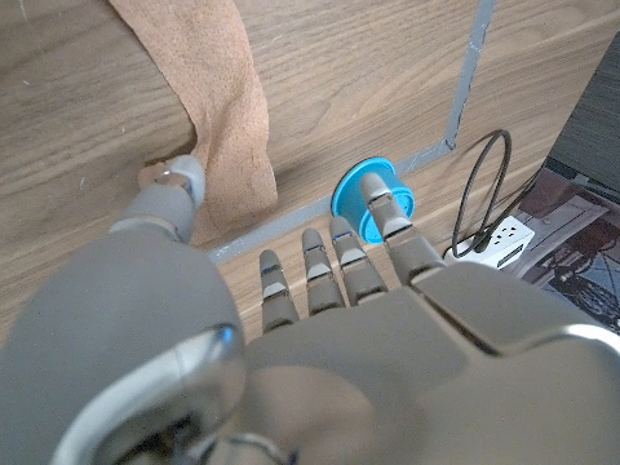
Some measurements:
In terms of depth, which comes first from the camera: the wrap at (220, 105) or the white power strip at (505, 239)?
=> the wrap
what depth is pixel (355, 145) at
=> ~0.266 m
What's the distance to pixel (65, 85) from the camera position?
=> ~0.143 m
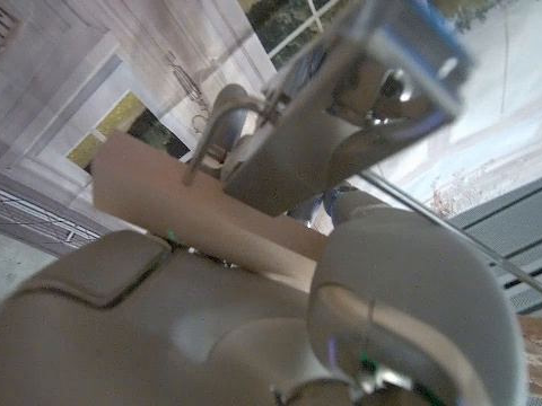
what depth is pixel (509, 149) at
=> ~0.500 m
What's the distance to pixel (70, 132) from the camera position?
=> ~0.383 m
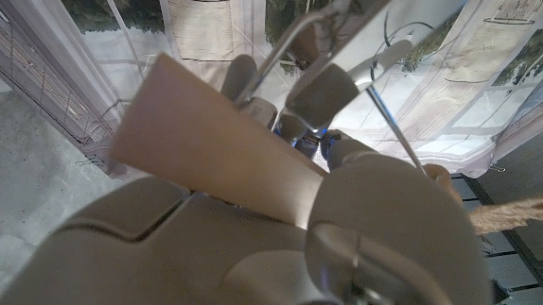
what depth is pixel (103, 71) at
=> ~0.477 m
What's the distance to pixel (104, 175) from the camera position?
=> ~0.977 m
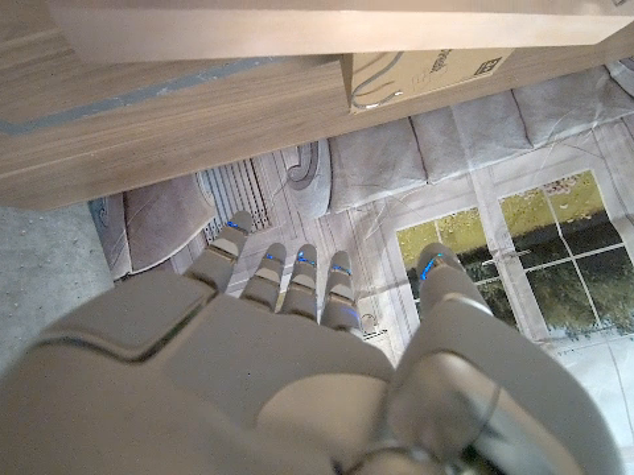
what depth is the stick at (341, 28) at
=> ~0.153 m
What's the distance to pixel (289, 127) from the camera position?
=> ~0.465 m
